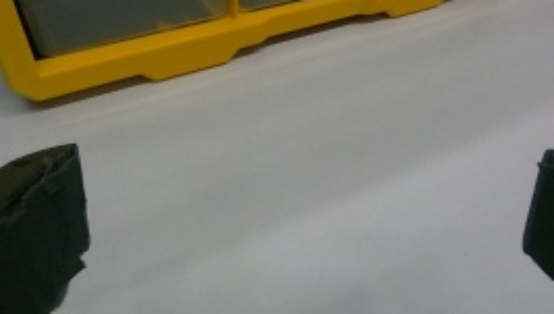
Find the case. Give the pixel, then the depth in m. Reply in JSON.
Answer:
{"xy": [187, 55], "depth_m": 0.269}

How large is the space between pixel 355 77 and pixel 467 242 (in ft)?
0.41

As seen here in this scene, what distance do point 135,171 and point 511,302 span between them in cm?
17.2

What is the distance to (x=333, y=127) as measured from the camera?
0.817 feet

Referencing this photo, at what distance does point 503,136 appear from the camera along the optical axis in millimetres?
252

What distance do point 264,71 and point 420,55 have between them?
110 millimetres

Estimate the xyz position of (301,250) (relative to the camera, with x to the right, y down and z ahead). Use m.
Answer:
(0.010, 0.039, 0.191)

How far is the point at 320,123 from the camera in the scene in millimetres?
250

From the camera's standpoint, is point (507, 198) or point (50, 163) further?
point (507, 198)

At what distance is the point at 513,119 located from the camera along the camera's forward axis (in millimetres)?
264

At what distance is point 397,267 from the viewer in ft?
0.62

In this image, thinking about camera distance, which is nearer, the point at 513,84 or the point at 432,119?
the point at 432,119

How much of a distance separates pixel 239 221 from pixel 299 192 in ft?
0.11

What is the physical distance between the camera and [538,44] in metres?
0.33

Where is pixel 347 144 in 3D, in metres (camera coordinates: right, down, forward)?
(0.037, -0.007, 0.239)

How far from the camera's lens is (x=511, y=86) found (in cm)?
28.9

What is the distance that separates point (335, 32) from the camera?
325 mm

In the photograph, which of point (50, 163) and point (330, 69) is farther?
point (330, 69)
